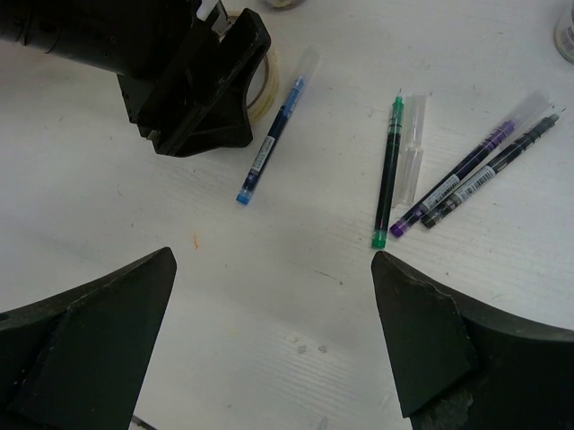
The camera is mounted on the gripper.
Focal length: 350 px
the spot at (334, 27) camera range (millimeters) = 296
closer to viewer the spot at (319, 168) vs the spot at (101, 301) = spot at (101, 301)
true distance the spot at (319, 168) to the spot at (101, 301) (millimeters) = 207
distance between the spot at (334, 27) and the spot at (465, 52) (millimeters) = 107
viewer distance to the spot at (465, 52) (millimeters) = 266
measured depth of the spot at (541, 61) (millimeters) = 252
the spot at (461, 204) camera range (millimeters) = 246
